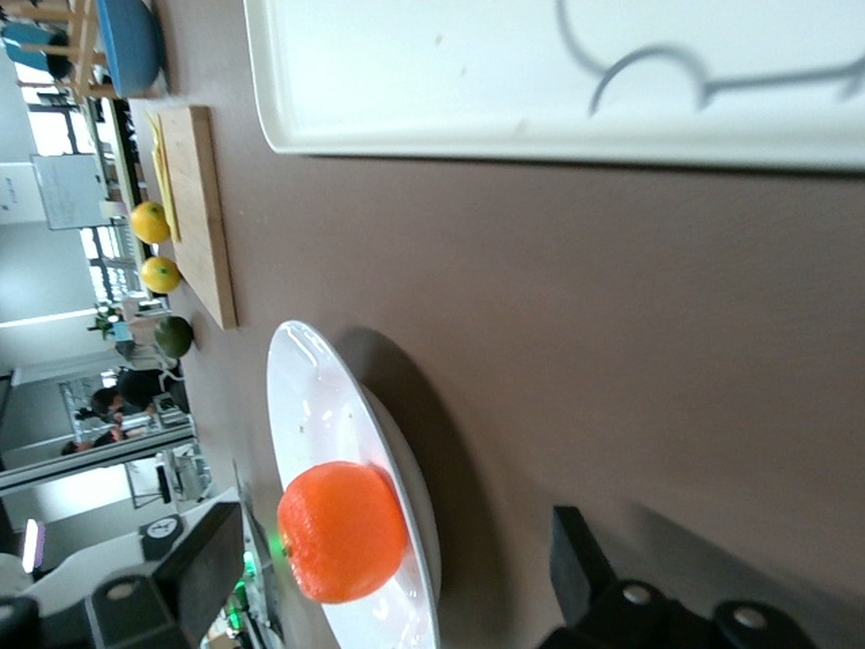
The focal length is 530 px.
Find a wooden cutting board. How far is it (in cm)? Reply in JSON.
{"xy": [187, 195], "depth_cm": 61.3}
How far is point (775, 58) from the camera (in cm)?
9.8
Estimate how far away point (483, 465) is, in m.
0.218
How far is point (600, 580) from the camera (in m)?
0.113
